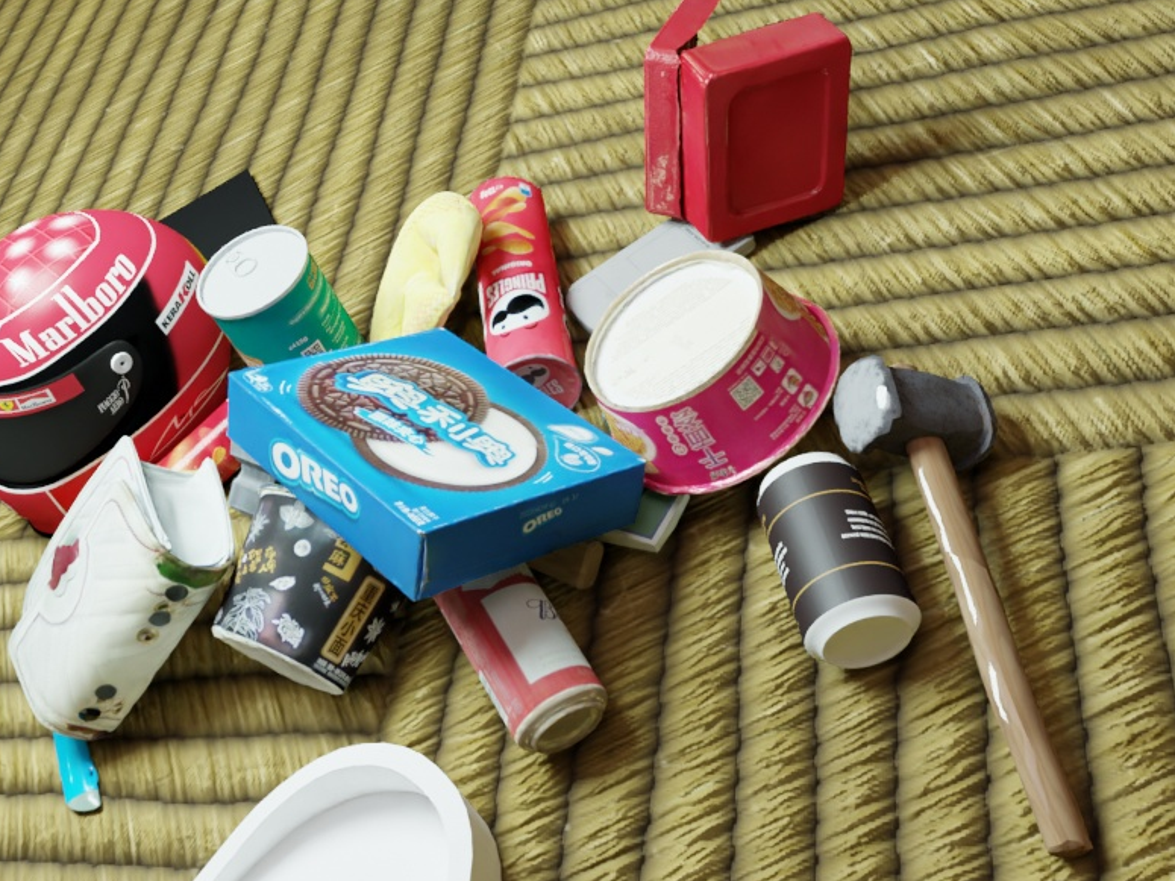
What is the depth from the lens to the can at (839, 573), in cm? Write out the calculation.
Opposite edges: (798, 454), (875, 665)
Physical size across the view ≈ 14.2 cm
Size in pixels = sqrt((875 - 798)^2 + (665 - 454)^2) = 225 px
Focal length ≈ 1390 px
Depth = focal length * physical size / size in pixels = 1390 * 14.2 / 225 = 87.7 cm
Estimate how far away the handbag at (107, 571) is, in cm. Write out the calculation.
Opposite edges: (212, 465), (43, 726)
Physical size across the view ≈ 23.1 cm
Size in pixels = sqrt((212 - 43)^2 + (726 - 465)^2) = 311 px
Depth = focal length * physical size / size in pixels = 1390 * 23.1 / 311 = 103.2 cm
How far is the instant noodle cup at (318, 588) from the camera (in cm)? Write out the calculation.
Opposite edges: (243, 510), (397, 608)
Physical size across the view ≈ 13.1 cm
Size in pixels = sqrt((397 - 243)^2 + (608 - 510)^2) = 183 px
Depth = focal length * physical size / size in pixels = 1390 * 13.1 / 183 = 99.5 cm
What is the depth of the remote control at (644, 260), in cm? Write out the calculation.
Opposite edges: (578, 322), (752, 237)
Physical size across the view ≈ 15.8 cm
Size in pixels = sqrt((752 - 578)^2 + (322 - 237)^2) = 194 px
Depth = focal length * physical size / size in pixels = 1390 * 15.8 / 194 = 113.2 cm
